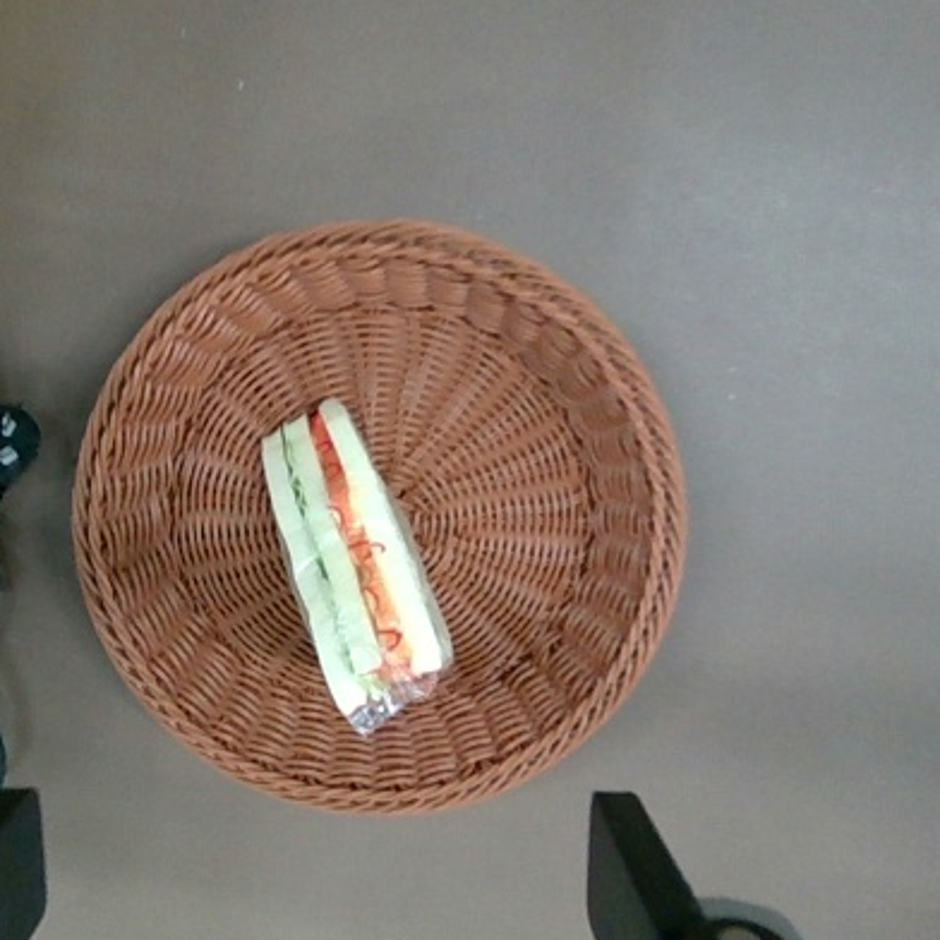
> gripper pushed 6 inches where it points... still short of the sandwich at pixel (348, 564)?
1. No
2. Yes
2. Yes
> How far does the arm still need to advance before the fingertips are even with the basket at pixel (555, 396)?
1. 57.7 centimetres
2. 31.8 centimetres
2. 31.8 centimetres
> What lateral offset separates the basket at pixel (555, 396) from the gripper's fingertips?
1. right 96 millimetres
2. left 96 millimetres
1. right 96 millimetres
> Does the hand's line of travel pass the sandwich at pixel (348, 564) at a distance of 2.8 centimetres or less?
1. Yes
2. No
1. Yes
